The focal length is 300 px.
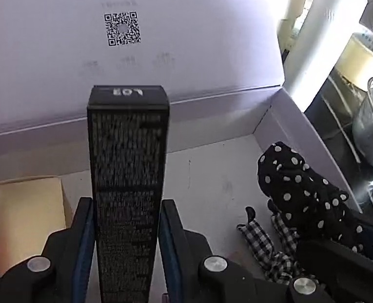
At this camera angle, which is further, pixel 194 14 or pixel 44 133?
pixel 194 14

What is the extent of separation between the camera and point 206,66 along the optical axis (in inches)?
6.91

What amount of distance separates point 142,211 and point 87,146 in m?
0.08

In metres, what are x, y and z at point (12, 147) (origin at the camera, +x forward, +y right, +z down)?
(0.145, -0.095, -0.001)

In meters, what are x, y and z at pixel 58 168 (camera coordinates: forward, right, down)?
(0.179, -0.081, 0.012)

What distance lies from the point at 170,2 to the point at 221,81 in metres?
0.06

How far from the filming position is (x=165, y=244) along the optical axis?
0.10 m

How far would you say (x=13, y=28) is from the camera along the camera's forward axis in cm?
12.8

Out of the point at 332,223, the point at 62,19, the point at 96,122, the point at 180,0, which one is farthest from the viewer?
the point at 180,0

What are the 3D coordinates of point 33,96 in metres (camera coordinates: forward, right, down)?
(0.138, -0.078, -0.028)

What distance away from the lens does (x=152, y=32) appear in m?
0.16

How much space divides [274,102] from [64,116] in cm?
14.6

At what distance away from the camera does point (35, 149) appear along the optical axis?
0.507 ft

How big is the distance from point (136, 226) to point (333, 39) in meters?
0.21

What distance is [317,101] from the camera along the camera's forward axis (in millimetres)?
300

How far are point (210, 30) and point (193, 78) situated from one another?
33mm

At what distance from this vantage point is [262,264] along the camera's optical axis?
0.589ft

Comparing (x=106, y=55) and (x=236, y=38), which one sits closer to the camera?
(x=106, y=55)

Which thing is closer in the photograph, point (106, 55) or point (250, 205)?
point (106, 55)

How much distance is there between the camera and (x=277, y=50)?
197mm

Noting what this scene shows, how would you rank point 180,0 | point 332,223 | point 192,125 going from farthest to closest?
1. point 192,125
2. point 180,0
3. point 332,223

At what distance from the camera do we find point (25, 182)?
0.437ft

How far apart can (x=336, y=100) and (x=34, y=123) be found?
0.31 m
